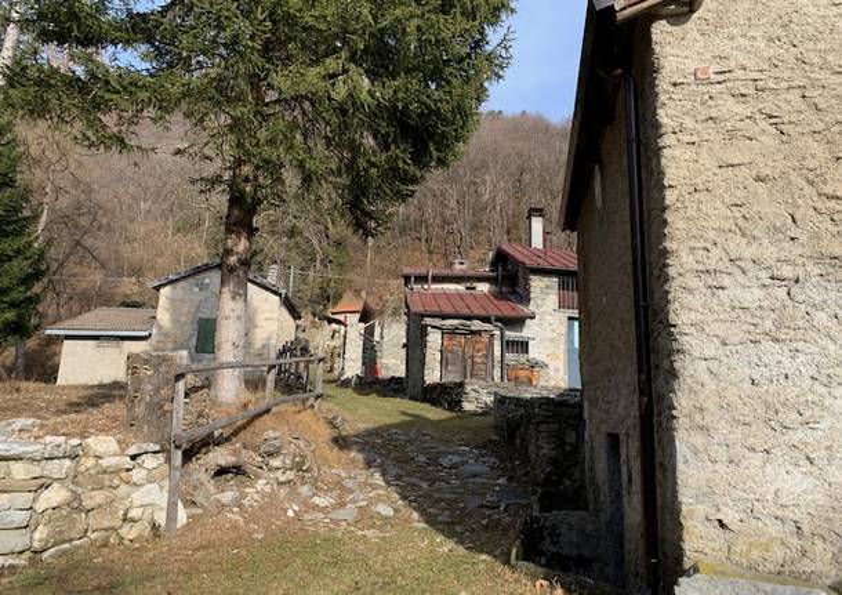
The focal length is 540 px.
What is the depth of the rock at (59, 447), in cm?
475.4
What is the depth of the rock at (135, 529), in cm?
501.2
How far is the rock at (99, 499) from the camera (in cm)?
486.7
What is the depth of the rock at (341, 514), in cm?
615.6
